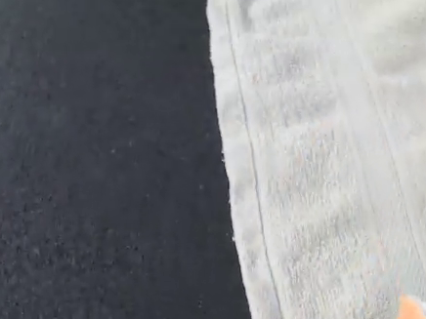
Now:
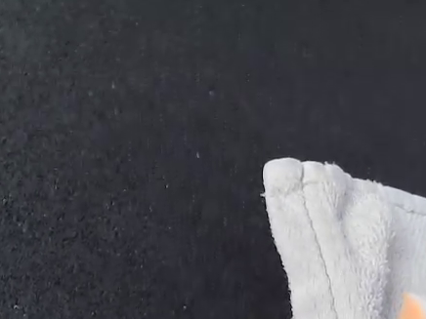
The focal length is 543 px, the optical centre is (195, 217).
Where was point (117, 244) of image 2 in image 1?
[145, 268]
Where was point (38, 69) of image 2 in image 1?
[70, 138]
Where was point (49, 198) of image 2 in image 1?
[89, 239]
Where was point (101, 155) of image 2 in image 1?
[126, 200]
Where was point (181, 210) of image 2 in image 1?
[192, 234]
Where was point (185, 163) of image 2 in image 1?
[192, 197]
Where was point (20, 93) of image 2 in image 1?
[58, 159]
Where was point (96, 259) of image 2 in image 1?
[129, 281]
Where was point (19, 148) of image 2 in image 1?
[62, 204]
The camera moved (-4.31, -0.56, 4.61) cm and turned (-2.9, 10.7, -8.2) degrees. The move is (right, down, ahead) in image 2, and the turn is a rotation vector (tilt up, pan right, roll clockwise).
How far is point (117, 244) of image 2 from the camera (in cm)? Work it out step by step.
Match in image 1: (145, 268)
Lens distortion: small
With the camera's turn undone = (145, 268) rotated by (2.9, -10.7, 8.2) degrees = (35, 226)
Disparity in x = 35 − 117 = -82 px
Pixels from centre = 35 − 195 = -160 px
Depth = (focal length × move right − pixels from centre × move ahead) / disparity = (543 × (-4.31) − (-160) × 4.61) / (-82) = (-2340.33 − (-737.6)) / (-82) = -1602.73 / (-82) = 19.5 cm
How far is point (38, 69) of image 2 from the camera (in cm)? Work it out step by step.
Match in image 1: (70, 138)
Lens distortion: too large to triangulate
Depth by eye ≈ 21.9 cm
